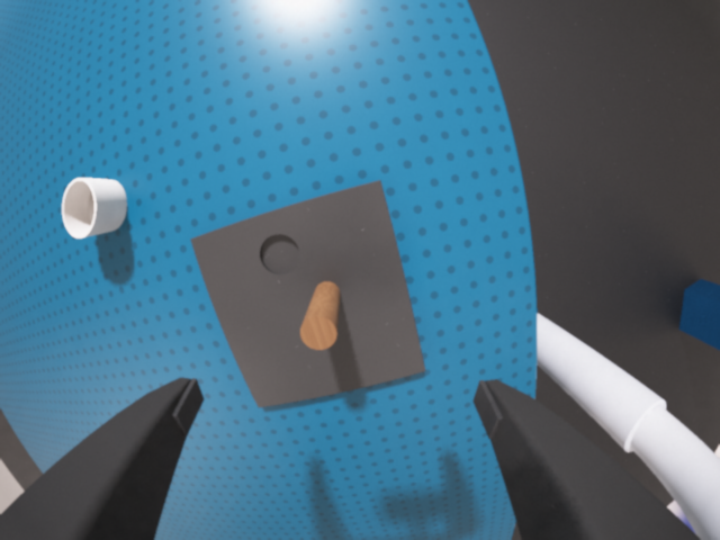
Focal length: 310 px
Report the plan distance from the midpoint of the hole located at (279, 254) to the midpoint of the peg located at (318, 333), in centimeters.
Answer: 4
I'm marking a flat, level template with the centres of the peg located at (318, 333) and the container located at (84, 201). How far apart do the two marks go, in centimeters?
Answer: 20
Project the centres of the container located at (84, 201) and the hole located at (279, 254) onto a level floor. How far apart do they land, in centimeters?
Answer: 16
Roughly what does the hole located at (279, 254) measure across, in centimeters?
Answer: 3
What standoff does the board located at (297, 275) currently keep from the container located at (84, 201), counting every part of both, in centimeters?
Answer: 7
